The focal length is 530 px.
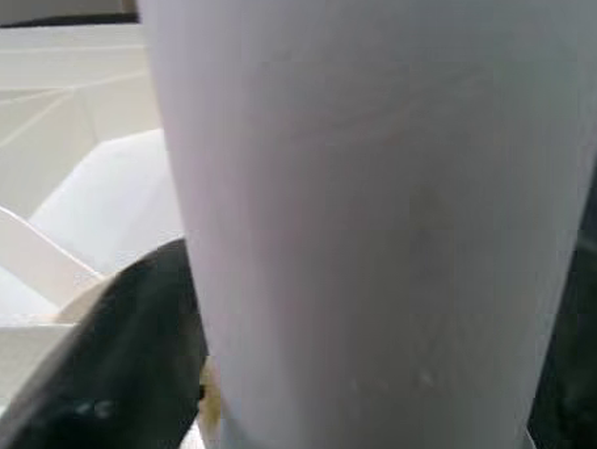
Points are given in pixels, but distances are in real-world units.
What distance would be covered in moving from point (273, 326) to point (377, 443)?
1.8cm

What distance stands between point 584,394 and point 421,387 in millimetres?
26

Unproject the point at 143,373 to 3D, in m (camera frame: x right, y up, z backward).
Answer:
(-0.018, -0.017, -0.062)

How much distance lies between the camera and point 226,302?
60mm

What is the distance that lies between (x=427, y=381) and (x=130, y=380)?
0.03 metres

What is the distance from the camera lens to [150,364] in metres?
0.06

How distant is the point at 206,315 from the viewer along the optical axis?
66 mm

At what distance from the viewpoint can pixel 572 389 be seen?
2.69 inches

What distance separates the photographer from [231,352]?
64 millimetres

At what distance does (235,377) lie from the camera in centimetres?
6.6

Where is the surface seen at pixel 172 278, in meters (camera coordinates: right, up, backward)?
(-0.017, -0.007, -0.073)

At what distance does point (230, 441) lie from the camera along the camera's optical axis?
0.07 meters

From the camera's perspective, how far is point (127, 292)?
2.75 inches

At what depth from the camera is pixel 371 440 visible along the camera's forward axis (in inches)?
2.32

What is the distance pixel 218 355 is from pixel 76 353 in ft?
0.05

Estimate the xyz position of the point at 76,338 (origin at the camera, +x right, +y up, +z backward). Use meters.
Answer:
(-0.027, -0.014, -0.066)
